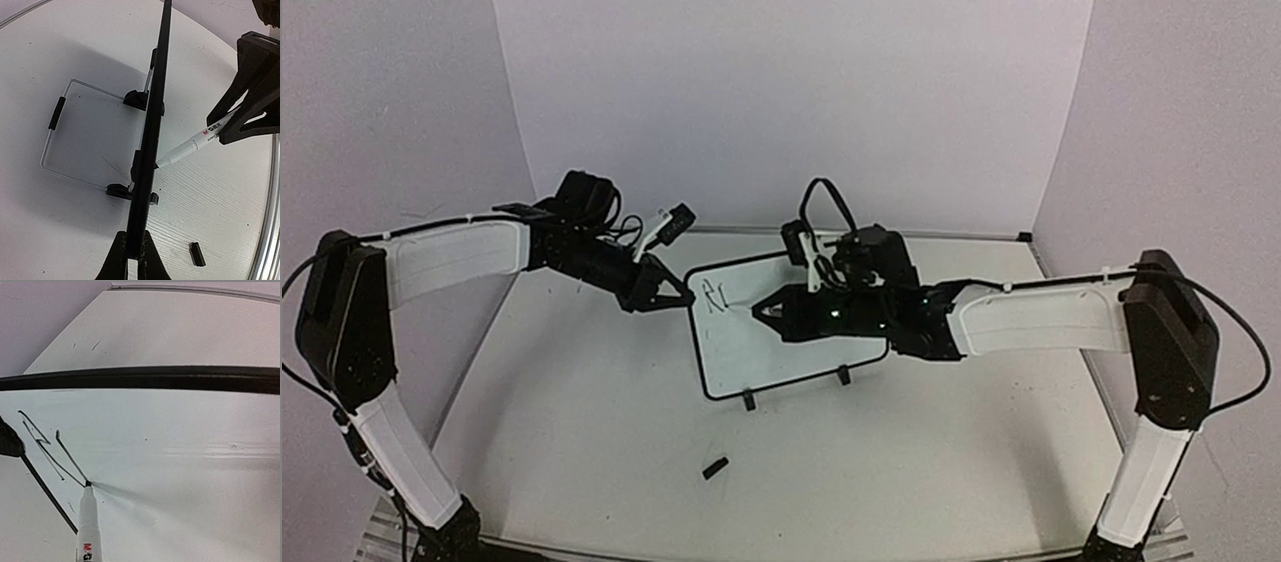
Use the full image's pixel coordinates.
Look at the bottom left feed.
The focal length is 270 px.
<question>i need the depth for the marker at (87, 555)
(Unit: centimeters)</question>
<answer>around 9.1 cm</answer>
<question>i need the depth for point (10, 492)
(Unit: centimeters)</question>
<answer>around 37.3 cm</answer>
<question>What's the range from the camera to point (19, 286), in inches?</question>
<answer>around 20.0 in</answer>
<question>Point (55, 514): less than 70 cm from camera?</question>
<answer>yes</answer>
